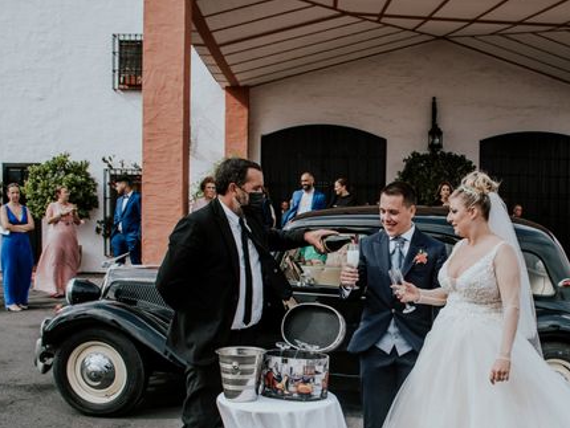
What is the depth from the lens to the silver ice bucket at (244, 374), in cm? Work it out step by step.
Edge pixels: (241, 346), (241, 402)
Actual size across the line of sight ≈ 27.9 cm
Size in the image = 402 - 346 = 56 px
Focal length ≈ 770 px
Depth = focal length × actual size / size in the image = 770 × 27.9 / 56 = 383.6 cm
